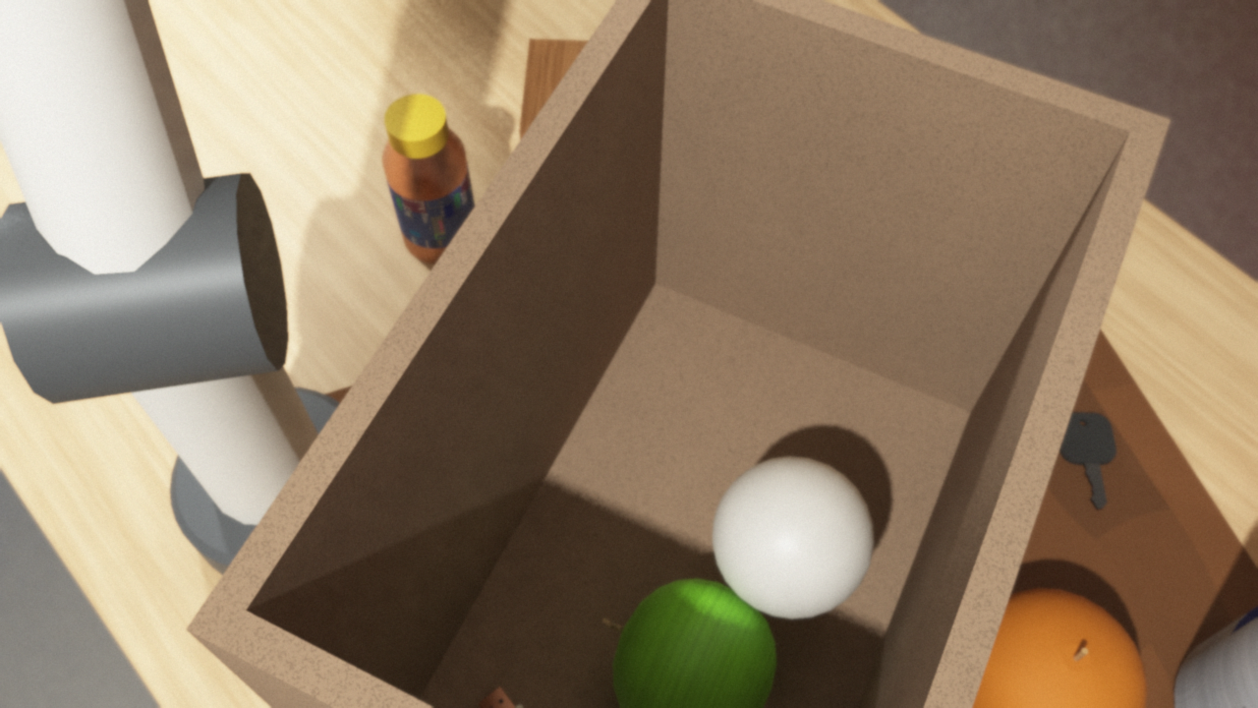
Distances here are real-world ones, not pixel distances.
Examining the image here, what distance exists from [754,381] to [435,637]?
207 millimetres

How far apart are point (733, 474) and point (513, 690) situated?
0.15m

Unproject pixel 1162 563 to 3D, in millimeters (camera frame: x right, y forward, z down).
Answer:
(254, 565, 100)

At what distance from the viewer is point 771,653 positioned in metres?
0.49

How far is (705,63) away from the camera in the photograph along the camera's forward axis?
482 millimetres

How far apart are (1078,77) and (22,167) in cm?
188.8

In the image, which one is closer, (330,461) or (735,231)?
(330,461)

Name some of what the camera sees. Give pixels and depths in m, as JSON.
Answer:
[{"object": "key", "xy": [1090, 449], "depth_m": 0.591}, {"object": "bottle", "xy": [426, 175], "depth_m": 0.589}]

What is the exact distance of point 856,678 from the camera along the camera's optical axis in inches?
21.06

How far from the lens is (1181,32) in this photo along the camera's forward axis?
2007 millimetres

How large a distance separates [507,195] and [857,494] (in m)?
0.19

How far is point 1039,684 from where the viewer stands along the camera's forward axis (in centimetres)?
47.0

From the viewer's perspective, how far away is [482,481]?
48.6 centimetres

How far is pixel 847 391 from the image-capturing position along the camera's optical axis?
1.992 feet

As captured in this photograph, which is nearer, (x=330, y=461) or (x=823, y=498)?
(x=330, y=461)

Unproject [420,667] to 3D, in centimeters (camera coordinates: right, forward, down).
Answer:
(-9.0, 50.9, 13.5)

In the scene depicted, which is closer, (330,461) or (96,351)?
(330,461)

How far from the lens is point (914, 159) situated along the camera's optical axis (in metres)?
0.47
